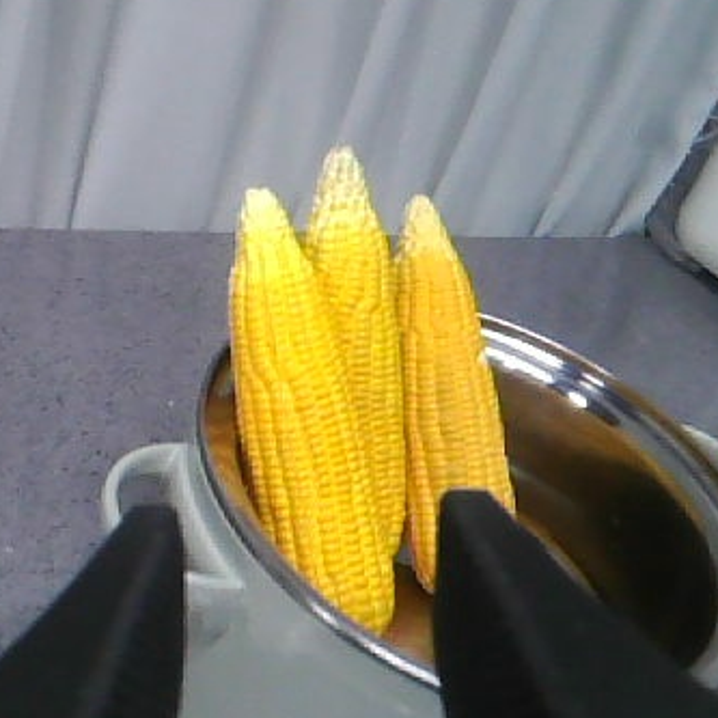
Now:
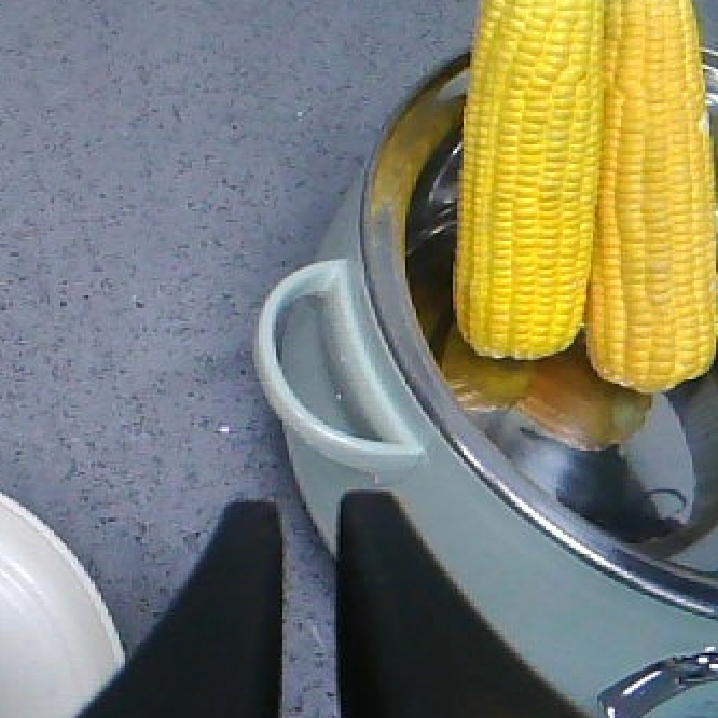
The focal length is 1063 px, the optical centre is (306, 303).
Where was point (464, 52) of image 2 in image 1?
hidden
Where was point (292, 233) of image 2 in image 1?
hidden
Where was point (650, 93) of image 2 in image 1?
[436, 331]
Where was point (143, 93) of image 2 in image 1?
[31, 384]
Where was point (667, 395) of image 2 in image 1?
hidden
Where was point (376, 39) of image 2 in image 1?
hidden
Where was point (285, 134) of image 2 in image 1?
[156, 419]
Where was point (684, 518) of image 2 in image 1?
out of view
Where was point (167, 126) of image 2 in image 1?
[50, 409]
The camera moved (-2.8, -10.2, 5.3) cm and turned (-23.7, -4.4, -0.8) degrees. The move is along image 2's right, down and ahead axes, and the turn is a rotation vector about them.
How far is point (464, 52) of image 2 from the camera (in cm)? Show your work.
Same point in image 1: hidden, so can't triangulate
Estimated depth ≈ 39.0 cm
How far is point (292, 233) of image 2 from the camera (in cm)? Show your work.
Same point in image 1: hidden, so can't triangulate
Estimated depth ≈ 50.6 cm
